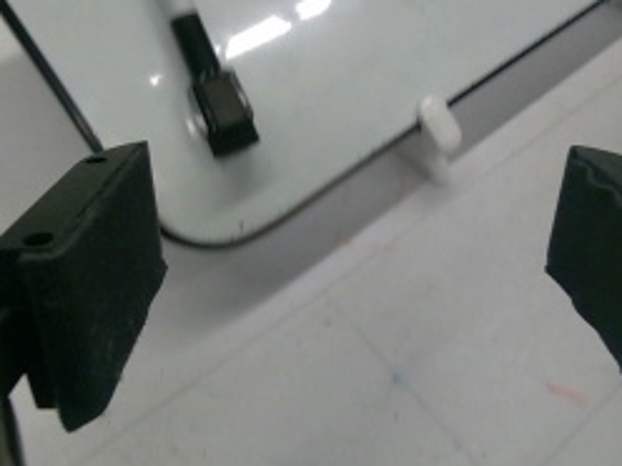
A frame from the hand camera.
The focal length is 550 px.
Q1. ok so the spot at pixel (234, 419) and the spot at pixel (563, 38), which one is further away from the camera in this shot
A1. the spot at pixel (563, 38)

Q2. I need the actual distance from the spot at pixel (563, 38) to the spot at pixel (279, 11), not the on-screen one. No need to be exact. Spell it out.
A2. one hundred seventy-four millimetres

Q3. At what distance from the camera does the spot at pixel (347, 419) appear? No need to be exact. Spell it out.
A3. one hundred eighty millimetres

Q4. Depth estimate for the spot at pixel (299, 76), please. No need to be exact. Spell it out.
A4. one hundred ninety-two millimetres

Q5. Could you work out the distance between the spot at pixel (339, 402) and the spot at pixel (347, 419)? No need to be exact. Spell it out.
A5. six millimetres

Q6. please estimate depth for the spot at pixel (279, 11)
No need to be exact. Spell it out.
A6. one hundred eighty-nine millimetres

